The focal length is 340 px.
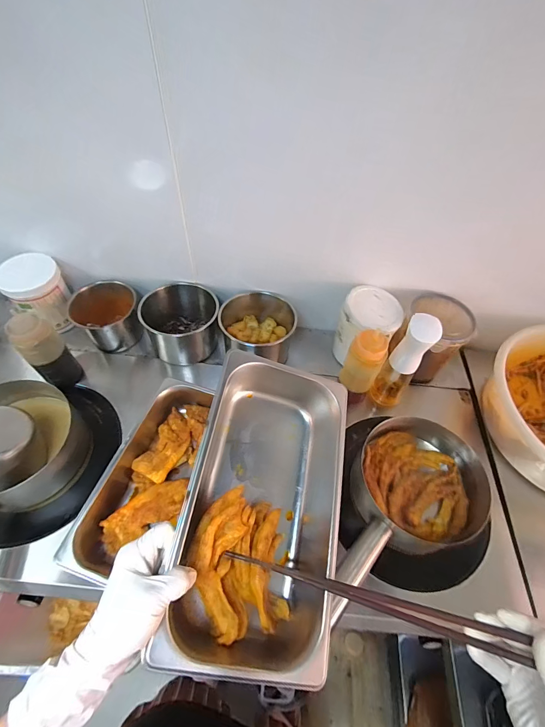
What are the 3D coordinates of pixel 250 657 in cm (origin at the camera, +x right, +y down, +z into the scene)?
(-2.1, 29.4, 34.3)

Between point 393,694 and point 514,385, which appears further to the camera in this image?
point 393,694

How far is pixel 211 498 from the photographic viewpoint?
0.407m

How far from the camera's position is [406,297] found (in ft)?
2.254

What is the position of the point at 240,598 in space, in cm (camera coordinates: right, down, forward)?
(-3.4, 25.0, 36.5)

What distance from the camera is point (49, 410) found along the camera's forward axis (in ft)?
2.030

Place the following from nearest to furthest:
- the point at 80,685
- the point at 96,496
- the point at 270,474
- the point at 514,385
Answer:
the point at 80,685 → the point at 270,474 → the point at 96,496 → the point at 514,385

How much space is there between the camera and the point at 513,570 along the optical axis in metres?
0.543

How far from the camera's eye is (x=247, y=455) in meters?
0.458

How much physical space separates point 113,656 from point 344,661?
2.612ft

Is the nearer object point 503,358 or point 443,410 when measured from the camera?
point 503,358

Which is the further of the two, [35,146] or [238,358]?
[35,146]

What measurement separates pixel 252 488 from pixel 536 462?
1.683ft

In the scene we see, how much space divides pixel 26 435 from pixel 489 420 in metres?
0.828

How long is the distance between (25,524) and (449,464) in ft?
2.377

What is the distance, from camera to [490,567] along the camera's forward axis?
0.548 meters

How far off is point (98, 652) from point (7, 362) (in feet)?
2.406

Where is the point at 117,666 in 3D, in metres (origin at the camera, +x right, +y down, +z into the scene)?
(-0.127, 0.247, 0.280)

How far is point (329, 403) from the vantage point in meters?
0.476

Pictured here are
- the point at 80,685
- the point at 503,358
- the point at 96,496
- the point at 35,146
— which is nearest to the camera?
the point at 80,685

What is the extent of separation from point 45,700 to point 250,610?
0.187 meters

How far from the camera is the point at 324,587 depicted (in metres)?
0.369

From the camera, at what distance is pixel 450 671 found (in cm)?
75.3
